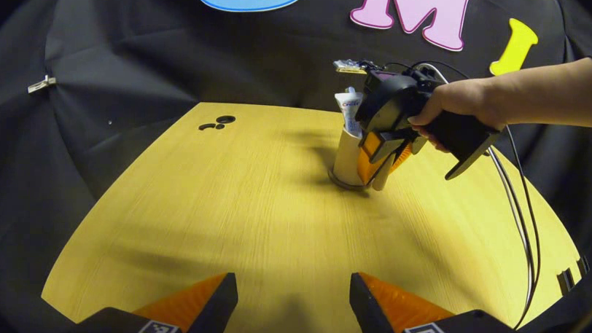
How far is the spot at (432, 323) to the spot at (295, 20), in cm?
64.9 centimetres
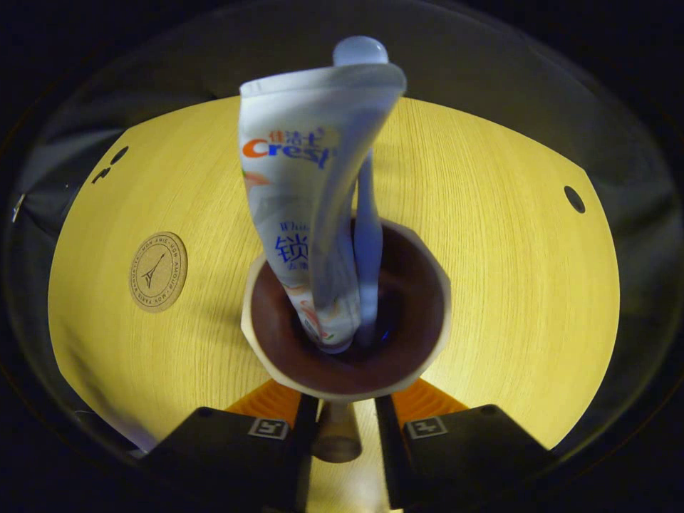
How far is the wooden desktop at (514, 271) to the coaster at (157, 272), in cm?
36.0 centimetres
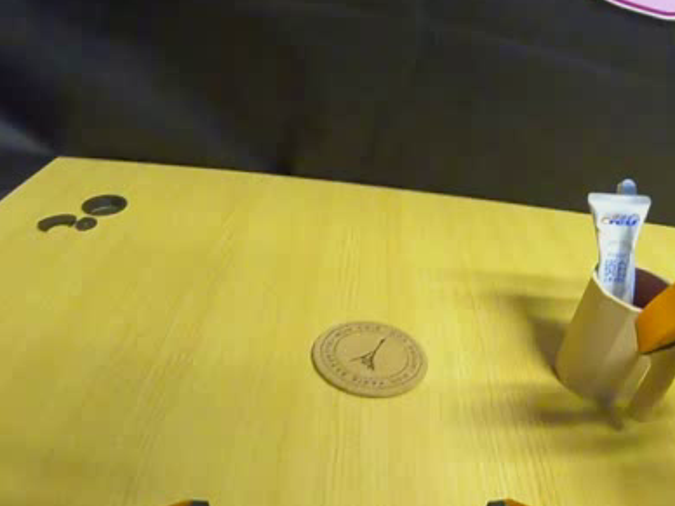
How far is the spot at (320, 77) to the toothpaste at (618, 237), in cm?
37.8 centimetres
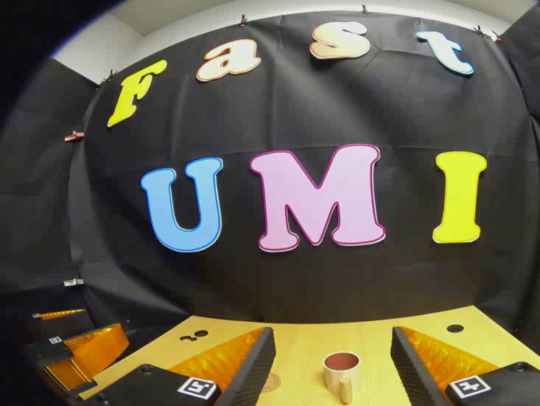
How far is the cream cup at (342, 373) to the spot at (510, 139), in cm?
89.7 centimetres
